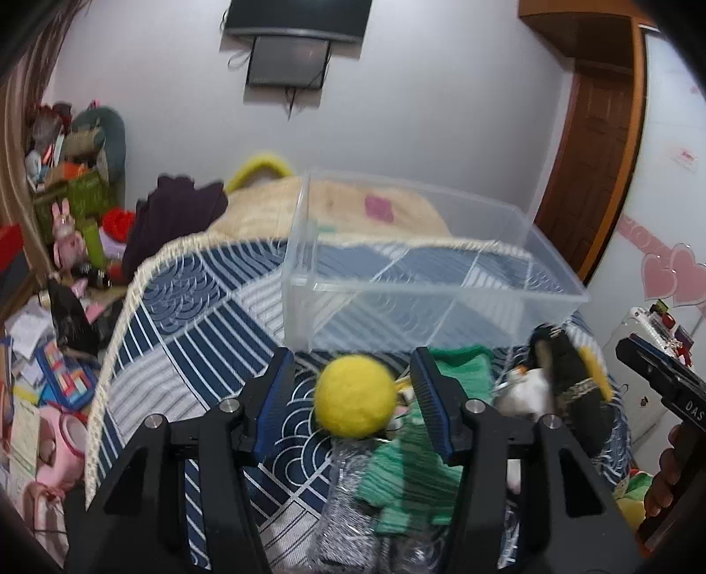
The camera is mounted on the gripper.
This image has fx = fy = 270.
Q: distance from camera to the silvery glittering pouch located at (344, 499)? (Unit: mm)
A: Close to 105 mm.
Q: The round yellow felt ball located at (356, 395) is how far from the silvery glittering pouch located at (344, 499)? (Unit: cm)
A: Roughly 5.7 cm.
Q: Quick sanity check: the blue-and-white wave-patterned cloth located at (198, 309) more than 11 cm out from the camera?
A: Yep.
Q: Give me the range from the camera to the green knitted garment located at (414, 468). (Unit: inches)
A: Maybe 3.9 in.
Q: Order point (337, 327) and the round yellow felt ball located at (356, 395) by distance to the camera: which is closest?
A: That would be the round yellow felt ball located at (356, 395).
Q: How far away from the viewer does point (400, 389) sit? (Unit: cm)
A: It's roughly 16.9 cm from the lens.
